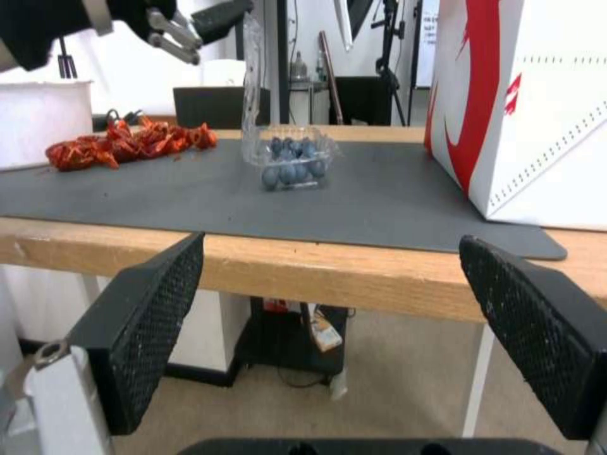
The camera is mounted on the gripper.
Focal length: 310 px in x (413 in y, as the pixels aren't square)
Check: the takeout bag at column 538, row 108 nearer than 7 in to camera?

nope

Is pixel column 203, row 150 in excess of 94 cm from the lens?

nope

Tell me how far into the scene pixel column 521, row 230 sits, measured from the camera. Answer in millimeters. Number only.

243

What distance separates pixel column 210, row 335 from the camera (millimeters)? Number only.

1168

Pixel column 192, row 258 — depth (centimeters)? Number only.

10.8

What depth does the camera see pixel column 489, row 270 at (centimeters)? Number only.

10.1

